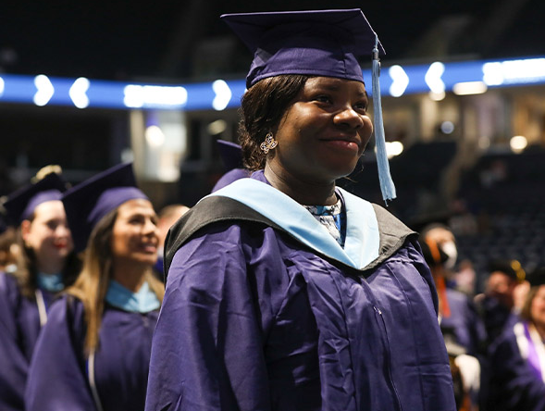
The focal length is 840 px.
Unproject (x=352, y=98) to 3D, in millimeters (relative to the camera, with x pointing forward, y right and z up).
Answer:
(1859, 176, 237)

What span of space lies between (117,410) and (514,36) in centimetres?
1609

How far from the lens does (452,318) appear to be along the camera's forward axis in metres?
5.40

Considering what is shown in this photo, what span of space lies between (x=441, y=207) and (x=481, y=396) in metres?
10.7

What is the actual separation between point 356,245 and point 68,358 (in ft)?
5.66

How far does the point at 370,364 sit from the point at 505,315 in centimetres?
529

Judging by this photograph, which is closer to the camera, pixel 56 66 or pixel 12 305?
pixel 12 305

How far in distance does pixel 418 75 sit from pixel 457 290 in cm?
1149

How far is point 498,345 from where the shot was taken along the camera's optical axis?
5695 millimetres

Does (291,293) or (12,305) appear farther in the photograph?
(12,305)

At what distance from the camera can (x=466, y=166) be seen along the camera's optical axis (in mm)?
17656

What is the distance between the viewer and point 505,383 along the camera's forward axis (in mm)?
5661

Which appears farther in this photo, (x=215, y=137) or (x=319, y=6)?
(x=215, y=137)

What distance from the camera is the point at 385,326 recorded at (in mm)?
1749

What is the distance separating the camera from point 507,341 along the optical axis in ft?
18.4

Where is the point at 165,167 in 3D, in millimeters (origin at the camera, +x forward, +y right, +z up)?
(19543, -2498, 894)

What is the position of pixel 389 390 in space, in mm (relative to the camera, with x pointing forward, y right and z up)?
(1721, 239, -378)

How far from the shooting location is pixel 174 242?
1.83 m

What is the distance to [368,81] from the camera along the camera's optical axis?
16.8 ft

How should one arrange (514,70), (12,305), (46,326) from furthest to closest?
(514,70) → (12,305) → (46,326)

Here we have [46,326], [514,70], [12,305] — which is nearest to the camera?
[46,326]

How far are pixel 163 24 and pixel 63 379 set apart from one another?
1737cm

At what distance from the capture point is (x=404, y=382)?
1.76m
